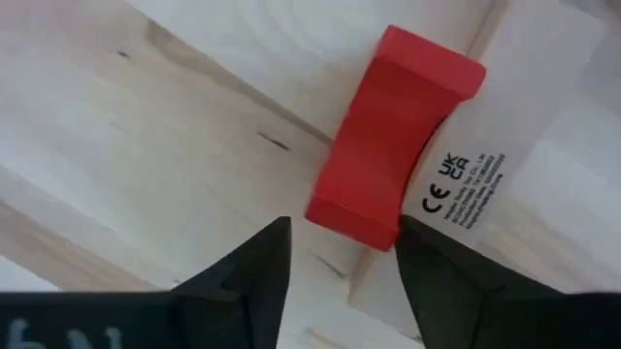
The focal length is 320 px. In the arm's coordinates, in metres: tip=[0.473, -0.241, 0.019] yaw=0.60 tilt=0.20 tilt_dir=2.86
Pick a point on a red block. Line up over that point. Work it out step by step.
Red block: pixel (421, 78)
Going straight down, the gripper lands at: (343, 230)
Offset right in the picture ≈ 0.021 m
Offset up in the picture ≈ 0.049 m
Picture right, in the arm's axes = (cos(yaw), sin(yaw)) = (cos(0.60), sin(0.60)) = (0.825, 0.565)
Picture up, in the arm's axes = (-sin(yaw), cos(yaw)) = (-0.565, 0.825)
Move = offset right * picture right + offset up * picture up = 0.021 * (0.825, 0.565) + 0.049 * (-0.565, 0.825) = (-0.010, 0.052) m
Goal = tip + move = (0.473, -0.241) + (-0.010, 0.052) = (0.463, -0.189) m
Distance to move = sqrt((-0.010)^2 + 0.052^2) = 0.053 m
Lined up to begin with (within 0.02 m)? 0.053 >= 0.02, so no
